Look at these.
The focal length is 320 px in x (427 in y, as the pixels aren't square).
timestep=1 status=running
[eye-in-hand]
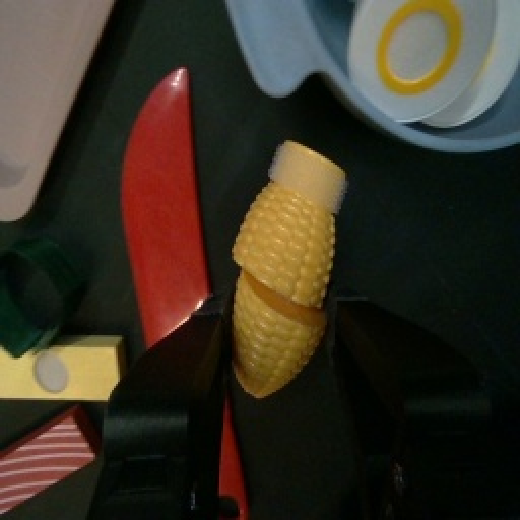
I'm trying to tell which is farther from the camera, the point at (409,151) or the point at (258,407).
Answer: the point at (258,407)
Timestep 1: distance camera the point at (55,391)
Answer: approx. 16.8 cm
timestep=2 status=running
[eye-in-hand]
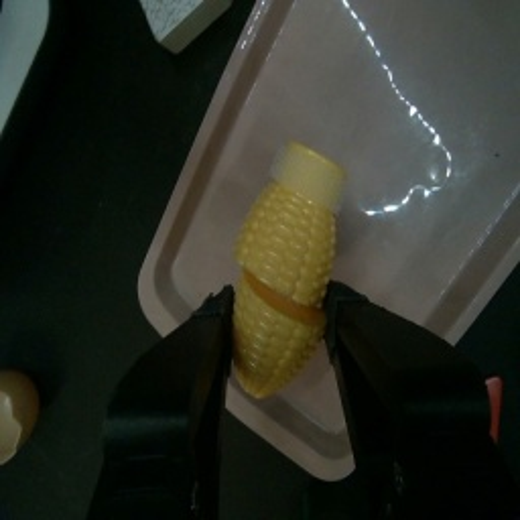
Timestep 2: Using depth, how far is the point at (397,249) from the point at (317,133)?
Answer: approx. 5.9 cm
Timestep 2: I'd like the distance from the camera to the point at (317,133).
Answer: approx. 15.5 cm
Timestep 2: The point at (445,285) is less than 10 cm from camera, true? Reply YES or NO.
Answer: NO
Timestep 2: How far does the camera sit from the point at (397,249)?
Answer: approx. 16.1 cm
